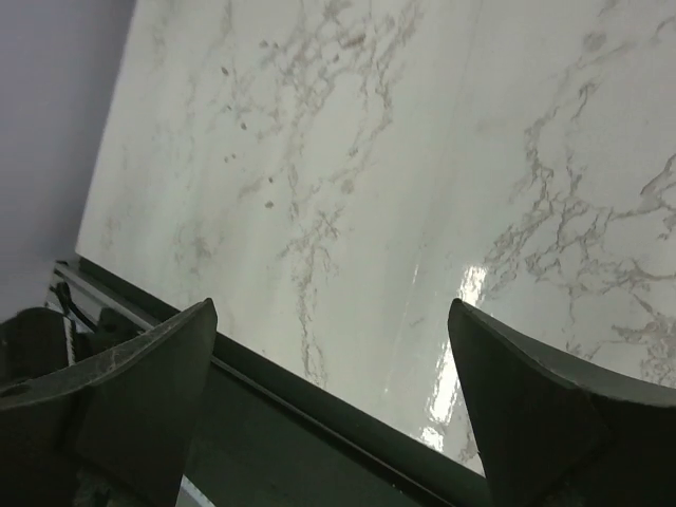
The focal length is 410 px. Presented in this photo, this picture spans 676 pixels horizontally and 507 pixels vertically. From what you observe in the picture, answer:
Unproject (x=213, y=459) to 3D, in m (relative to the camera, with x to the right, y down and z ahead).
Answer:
(-0.119, 0.199, 0.398)

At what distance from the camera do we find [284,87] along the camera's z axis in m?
0.417

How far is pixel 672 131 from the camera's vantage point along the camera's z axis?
0.735 ft

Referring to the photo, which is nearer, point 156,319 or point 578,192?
point 578,192

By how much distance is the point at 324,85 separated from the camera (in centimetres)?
38.4

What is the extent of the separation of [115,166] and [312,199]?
40.2 cm

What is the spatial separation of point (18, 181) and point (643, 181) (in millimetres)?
780

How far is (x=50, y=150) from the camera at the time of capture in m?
0.653

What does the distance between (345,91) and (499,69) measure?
0.439ft

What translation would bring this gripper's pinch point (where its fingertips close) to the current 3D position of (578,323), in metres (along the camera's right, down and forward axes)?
(0.143, 0.020, 0.090)

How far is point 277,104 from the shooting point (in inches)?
16.52

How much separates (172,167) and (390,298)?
0.353 meters

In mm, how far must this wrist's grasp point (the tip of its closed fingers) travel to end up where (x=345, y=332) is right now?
190

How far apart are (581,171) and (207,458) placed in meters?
0.403

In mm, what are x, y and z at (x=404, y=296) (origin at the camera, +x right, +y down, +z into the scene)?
(50, 31, 307)

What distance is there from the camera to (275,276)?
38.9 centimetres

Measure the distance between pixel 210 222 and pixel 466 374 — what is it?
0.382 metres

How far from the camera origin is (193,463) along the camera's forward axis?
1.357 feet

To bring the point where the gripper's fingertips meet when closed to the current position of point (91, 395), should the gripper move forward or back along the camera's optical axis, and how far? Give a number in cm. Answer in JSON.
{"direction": "back", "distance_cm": 7.5}

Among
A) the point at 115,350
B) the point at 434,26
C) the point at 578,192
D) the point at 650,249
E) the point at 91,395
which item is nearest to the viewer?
the point at 91,395

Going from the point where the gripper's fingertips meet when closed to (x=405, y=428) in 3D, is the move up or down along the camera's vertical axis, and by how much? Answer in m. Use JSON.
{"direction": "down", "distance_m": 0.103}

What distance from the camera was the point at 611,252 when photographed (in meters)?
0.234

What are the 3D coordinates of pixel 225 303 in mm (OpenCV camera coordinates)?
(-114, 51, 426)

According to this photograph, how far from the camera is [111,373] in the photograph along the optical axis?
0.277 feet

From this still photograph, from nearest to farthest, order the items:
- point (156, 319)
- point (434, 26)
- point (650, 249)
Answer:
point (650, 249) < point (434, 26) < point (156, 319)

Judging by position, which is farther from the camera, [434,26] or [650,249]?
[434,26]

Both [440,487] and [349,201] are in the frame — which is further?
[349,201]
